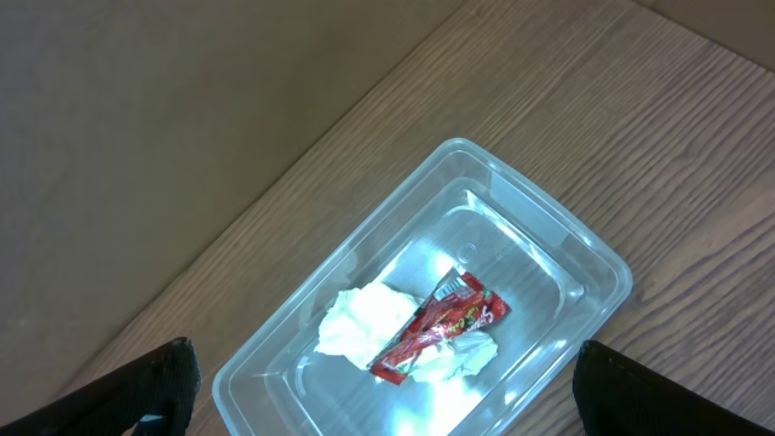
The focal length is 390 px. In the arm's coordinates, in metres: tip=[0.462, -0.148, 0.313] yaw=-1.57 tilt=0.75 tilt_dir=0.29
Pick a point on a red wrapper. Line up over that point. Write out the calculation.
Red wrapper: pixel (464, 307)
Spot straight below the gripper: (464, 339)
Error right in the image: about 0.001 m
Error up in the image: about 0.029 m
Image right, in the arm's axes = (cos(yaw), sin(yaw)) = (cos(-1.57), sin(-1.57)) = (0.001, -1.000)
Image up, in the arm's axes = (-sin(yaw), cos(yaw)) = (1.000, 0.001)
Move = error right * image right + error up * image up = 0.001 * (0.001, -1.000) + 0.029 * (1.000, 0.001) = (0.029, -0.001) m
Target = tip + move = (0.462, -0.148) + (0.029, -0.001) = (0.491, -0.149) m
Distance to move = sqrt(0.029^2 + (-0.001)^2) = 0.029 m
Lined up already (within 0.02 m)? 0.029 >= 0.02, so no
